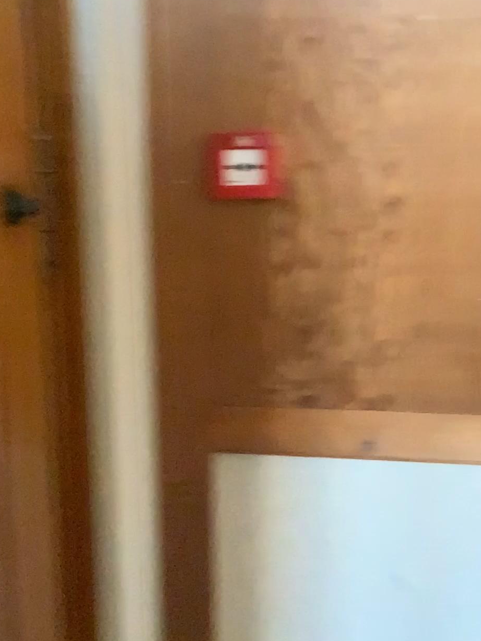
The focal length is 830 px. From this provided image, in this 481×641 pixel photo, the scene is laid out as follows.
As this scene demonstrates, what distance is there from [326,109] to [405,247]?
12.3 inches

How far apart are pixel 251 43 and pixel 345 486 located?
947mm

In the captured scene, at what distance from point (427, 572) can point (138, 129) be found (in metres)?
1.13

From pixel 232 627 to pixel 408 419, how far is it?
65 centimetres

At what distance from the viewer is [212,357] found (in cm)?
177

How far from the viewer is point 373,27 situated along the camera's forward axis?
1.58m

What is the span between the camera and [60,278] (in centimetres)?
146

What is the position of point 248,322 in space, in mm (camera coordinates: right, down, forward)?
(16, 2, 1741)

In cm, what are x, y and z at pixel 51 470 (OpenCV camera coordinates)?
(-33, 26, 146)

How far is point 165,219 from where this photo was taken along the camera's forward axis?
1711mm

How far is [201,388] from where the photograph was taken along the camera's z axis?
5.86 ft

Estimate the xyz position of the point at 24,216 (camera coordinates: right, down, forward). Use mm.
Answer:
(-338, -164, 1292)

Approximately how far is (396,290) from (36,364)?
73 cm

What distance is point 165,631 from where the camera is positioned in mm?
1931

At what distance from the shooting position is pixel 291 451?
1.81 metres

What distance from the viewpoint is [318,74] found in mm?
1610

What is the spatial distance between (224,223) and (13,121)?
583 mm

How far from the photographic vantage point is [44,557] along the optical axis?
141 centimetres
